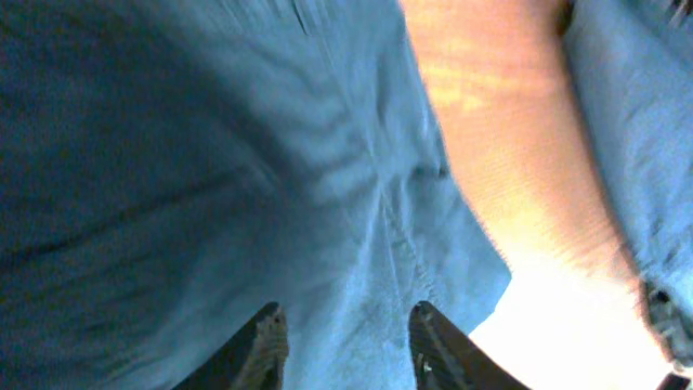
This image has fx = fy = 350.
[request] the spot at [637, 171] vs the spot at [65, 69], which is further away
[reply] the spot at [637, 171]
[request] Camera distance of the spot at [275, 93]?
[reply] 180 millimeters
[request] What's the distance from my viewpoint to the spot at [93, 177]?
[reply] 139 millimeters
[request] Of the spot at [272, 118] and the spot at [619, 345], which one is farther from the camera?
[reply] the spot at [619, 345]
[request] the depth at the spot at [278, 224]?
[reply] 180 millimeters
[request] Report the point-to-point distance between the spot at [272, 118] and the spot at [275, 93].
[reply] 13 millimeters
